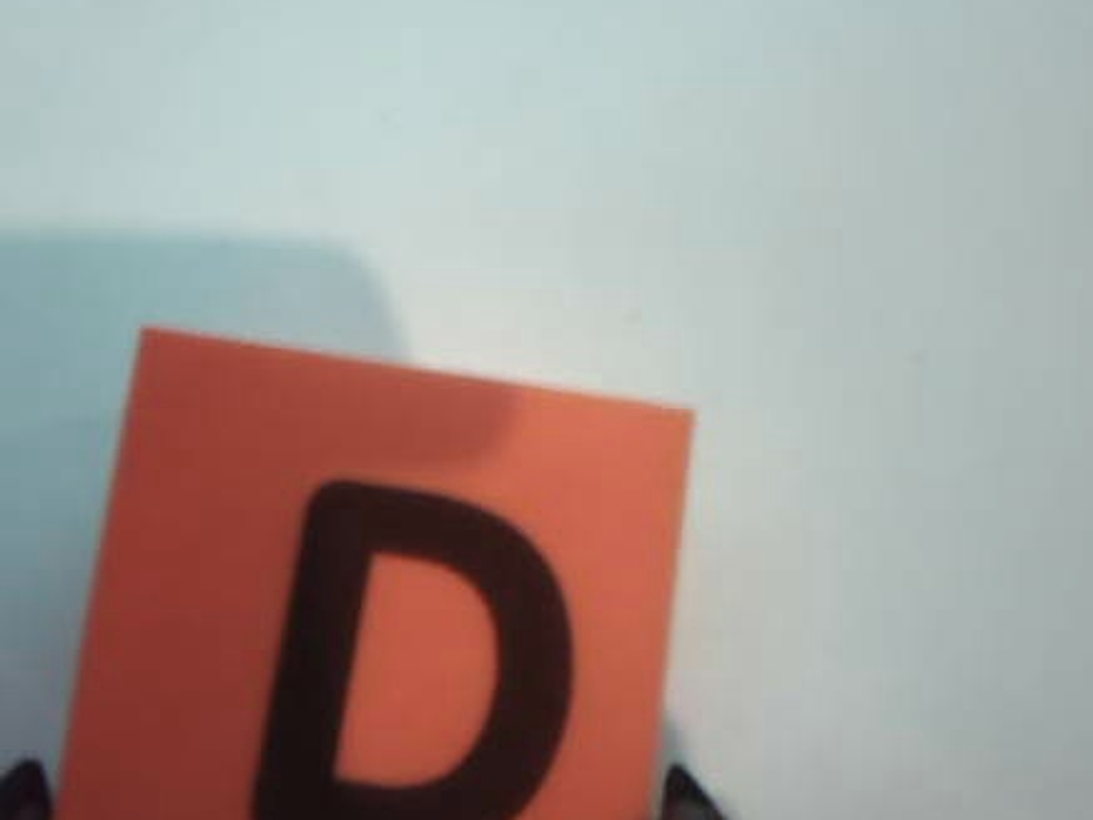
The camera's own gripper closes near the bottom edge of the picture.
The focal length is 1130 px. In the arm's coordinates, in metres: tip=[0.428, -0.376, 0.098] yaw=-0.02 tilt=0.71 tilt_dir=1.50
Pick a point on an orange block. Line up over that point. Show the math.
Orange block: pixel (372, 693)
Spot straight below the gripper: (351, 807)
Error right in the image ≈ 0.002 m
Error up in the image ≈ 0.009 m
Image right, in the arm's axes = (cos(yaw), sin(yaw)) = (cos(-0.02), sin(-0.02)) = (1.000, -0.020)
Image up, in the arm's axes = (-sin(yaw), cos(yaw)) = (0.020, 1.000)
Move = error right * image right + error up * image up = 0.002 * (1.000, -0.020) + 0.009 * (0.020, 1.000) = (0.002, 0.009) m
Target = tip + move = (0.428, -0.376) + (0.002, 0.009) = (0.430, -0.367) m
Distance to move = sqrt(0.002^2 + 0.009^2) = 0.009 m
Lined up before the move (within 0.02 m)? 0.009 < 0.02, so yes
